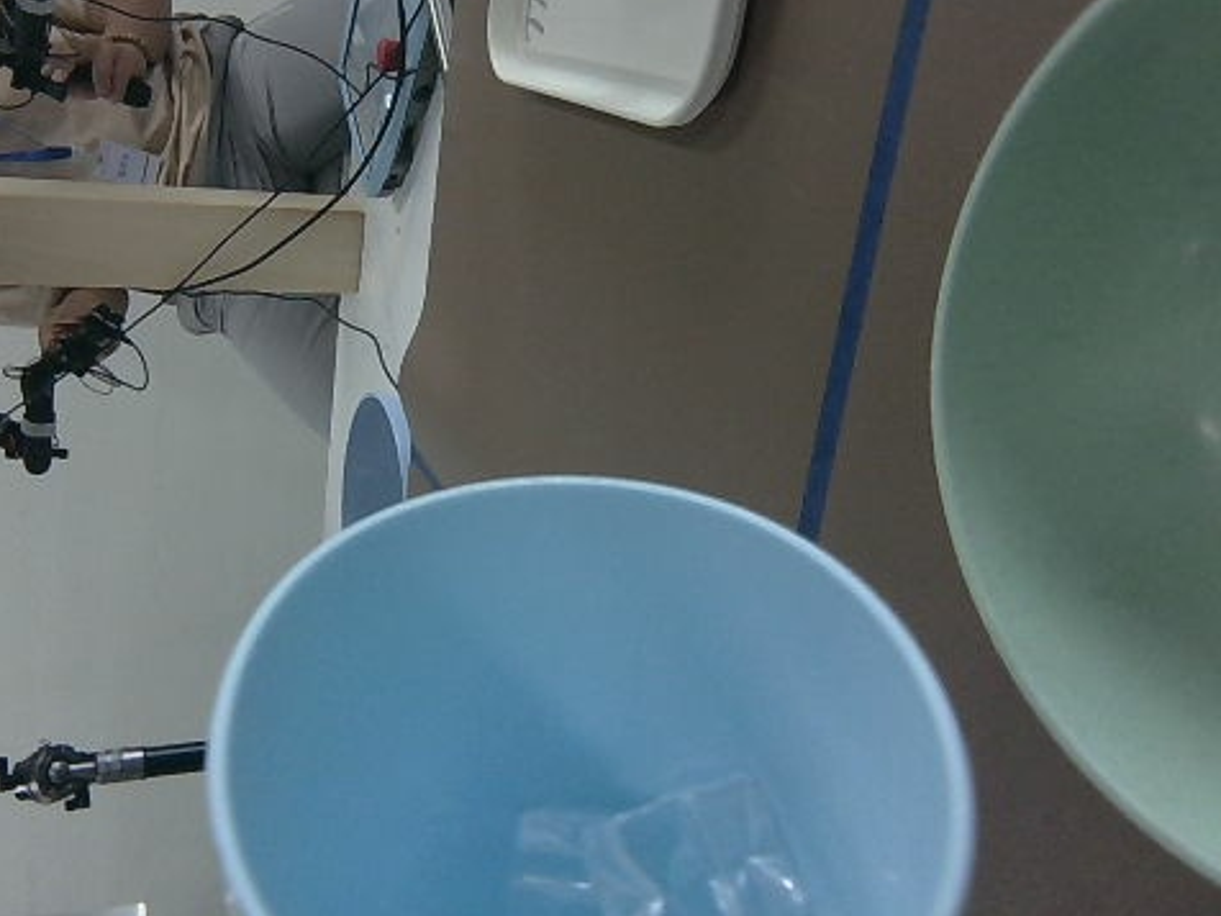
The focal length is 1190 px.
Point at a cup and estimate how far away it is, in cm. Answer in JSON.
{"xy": [586, 732], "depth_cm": 20.2}
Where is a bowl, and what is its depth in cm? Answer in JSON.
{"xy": [1150, 504], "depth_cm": 20.8}
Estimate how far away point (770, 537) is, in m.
0.185
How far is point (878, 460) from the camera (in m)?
0.318
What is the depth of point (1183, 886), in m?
0.230
